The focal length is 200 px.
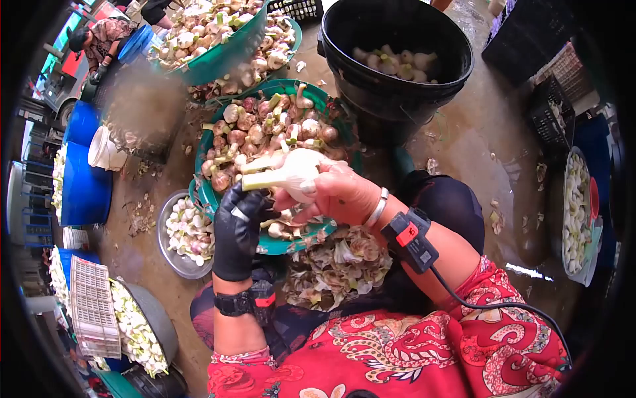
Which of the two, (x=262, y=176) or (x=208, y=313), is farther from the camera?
(x=208, y=313)

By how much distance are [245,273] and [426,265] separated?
0.795 ft

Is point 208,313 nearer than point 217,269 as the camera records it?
No

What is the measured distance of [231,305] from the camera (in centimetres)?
23.8

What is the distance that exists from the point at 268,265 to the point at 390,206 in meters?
0.47

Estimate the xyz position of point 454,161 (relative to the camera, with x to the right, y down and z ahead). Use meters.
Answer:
(0.529, -0.118, 0.647)

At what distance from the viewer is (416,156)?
67.2 centimetres

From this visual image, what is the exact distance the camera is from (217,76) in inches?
23.48

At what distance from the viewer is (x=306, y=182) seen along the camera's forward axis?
0.21m

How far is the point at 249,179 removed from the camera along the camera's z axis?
0.23 metres

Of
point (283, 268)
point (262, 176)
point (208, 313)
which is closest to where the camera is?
point (262, 176)

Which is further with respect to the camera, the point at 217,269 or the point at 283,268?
the point at 283,268

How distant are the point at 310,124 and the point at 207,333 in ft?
1.95

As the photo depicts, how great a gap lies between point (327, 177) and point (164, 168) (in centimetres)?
100.6

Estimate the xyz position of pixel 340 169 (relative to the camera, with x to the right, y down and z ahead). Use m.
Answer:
(0.030, -0.028, 0.250)

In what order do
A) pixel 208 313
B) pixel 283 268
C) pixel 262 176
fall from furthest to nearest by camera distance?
pixel 283 268
pixel 208 313
pixel 262 176

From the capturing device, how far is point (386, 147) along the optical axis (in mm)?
642

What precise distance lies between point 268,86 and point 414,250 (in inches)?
25.57

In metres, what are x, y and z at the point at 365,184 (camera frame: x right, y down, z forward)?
(0.056, -0.009, 0.232)

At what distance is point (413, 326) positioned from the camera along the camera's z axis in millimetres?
184

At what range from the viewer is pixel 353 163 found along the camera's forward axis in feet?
1.80

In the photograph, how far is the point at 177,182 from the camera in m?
0.84

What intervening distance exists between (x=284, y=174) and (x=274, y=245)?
39.3cm
